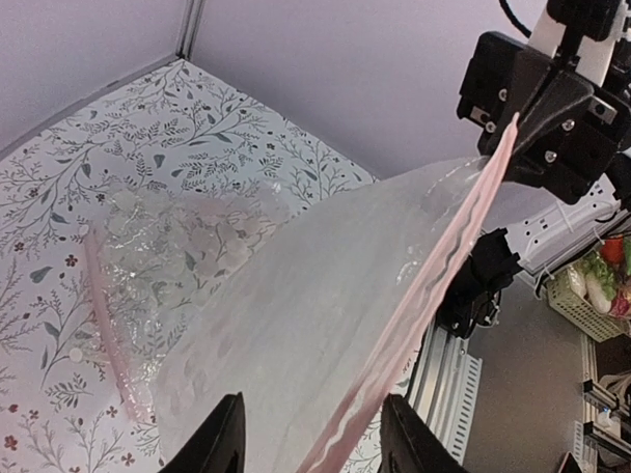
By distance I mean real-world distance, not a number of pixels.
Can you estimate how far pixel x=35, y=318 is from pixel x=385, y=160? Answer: 692 mm
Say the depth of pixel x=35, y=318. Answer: 316 mm
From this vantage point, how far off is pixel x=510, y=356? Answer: 582 mm
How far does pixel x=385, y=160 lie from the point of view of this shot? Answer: 743 mm
